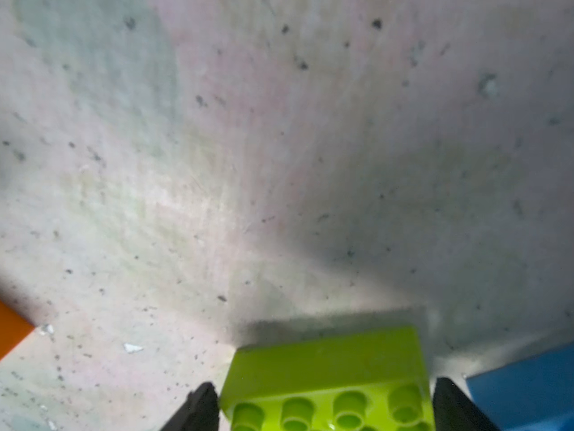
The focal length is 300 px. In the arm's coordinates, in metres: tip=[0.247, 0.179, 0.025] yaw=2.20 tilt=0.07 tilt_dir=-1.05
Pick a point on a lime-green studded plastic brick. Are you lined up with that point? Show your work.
Lime-green studded plastic brick: at (327, 396)
Spot straight below the gripper: (319, 392)
Gap right in the image ≈ 0.003 m
Gap up in the image ≈ 0.003 m
Image right, in the arm's axes = (cos(yaw), sin(yaw)) = (cos(2.20), sin(2.20)) = (-0.589, 0.808)
Image up, in the arm's axes = (-sin(yaw), cos(yaw)) = (-0.808, -0.589)
Move = gap right * image right + gap up * image up = 0.003 * (-0.589, 0.808) + 0.003 * (-0.808, -0.589) = (-0.004, 0.001) m
New position = tip + move = (0.247, 0.179) + (-0.004, 0.001) = (0.243, 0.180) m
Length of the move = sqrt((-0.004)^2 + 0.001^2) = 0.004 m
Lined up (within 0.02 m)? 0.004 < 0.02, so yes
